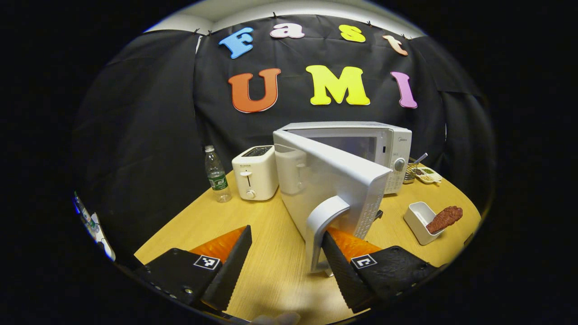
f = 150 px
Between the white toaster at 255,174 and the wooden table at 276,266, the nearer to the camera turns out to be the wooden table.
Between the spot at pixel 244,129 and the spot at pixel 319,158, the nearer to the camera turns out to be the spot at pixel 319,158.
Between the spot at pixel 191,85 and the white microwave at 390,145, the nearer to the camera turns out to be the white microwave at 390,145.
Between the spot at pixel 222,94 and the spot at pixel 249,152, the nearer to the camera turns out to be the spot at pixel 249,152.
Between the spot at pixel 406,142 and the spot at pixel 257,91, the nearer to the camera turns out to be the spot at pixel 406,142.
